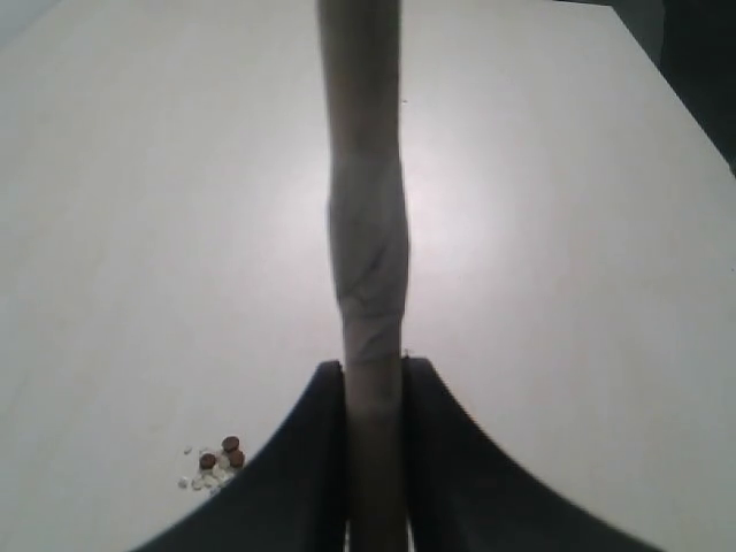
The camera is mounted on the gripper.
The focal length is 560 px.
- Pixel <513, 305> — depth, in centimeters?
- 37.0 cm.
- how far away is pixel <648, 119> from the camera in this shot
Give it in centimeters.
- 57.6 cm.
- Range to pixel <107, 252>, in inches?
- 14.8 in.
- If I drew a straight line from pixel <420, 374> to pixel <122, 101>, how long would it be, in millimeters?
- 497 mm.
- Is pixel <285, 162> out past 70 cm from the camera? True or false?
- False.
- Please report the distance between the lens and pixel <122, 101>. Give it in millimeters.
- 518 mm.
